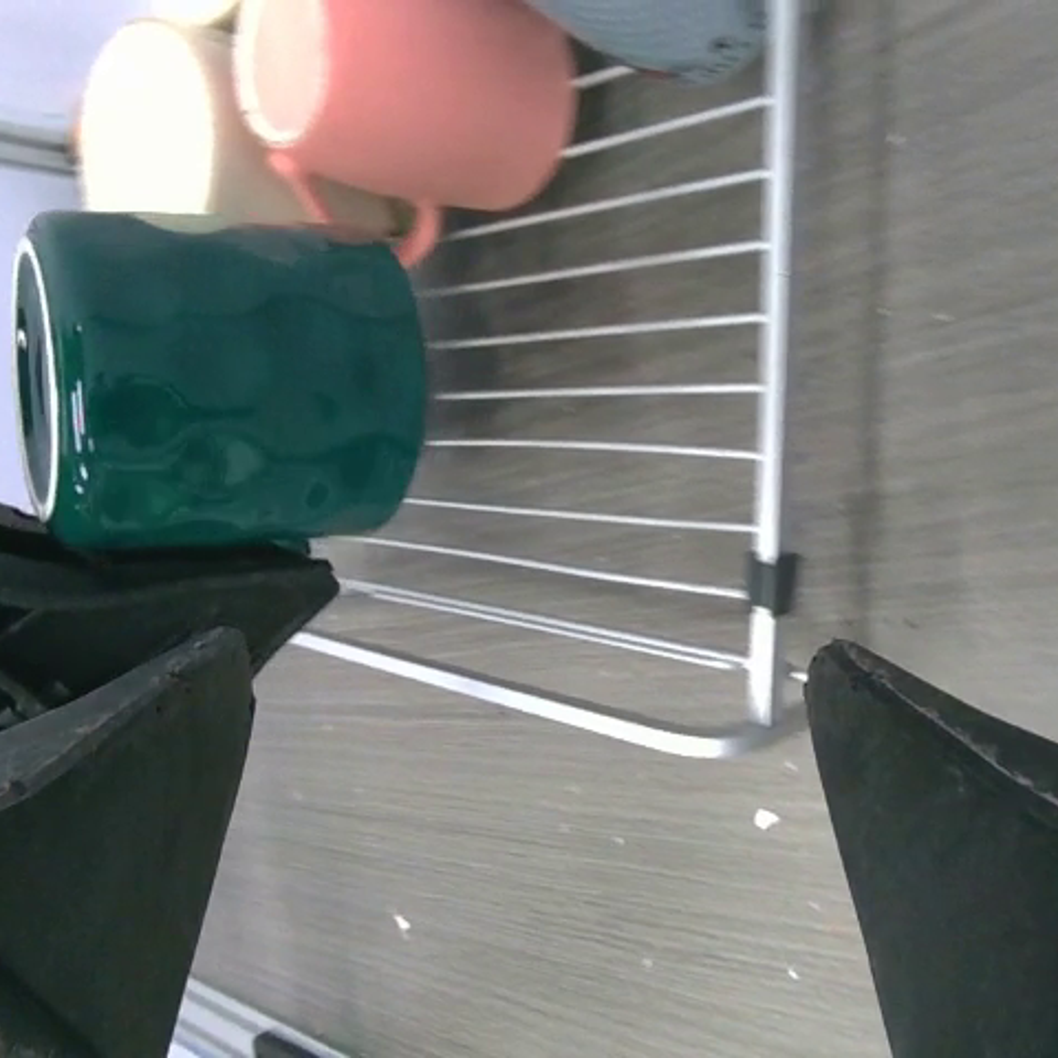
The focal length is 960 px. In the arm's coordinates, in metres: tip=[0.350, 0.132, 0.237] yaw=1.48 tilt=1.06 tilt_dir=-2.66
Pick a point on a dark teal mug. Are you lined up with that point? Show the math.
Dark teal mug: at (217, 340)
Where the gripper would land if lowered vertically: (1017, 569)
Error right in the image ~ -0.100 m
Error up in the image ~ 0.060 m
Image right, in the arm's axes = (cos(yaw), sin(yaw)) = (cos(1.48), sin(1.48)) = (0.091, 0.996)
Image up, in the arm's axes = (-sin(yaw), cos(yaw)) = (-0.996, 0.091)
Move = error right * image right + error up * image up = -0.100 * (0.091, 0.996) + 0.060 * (-0.996, 0.091) = (-0.069, -0.094) m
Target = tip + move = (0.350, 0.132) + (-0.069, -0.094) = (0.281, 0.038) m
Distance to move = sqrt((-0.069)**2 + (-0.094)**2) = 0.117 m
Lined up (within 0.02 m)? 0.117 >= 0.02, so no
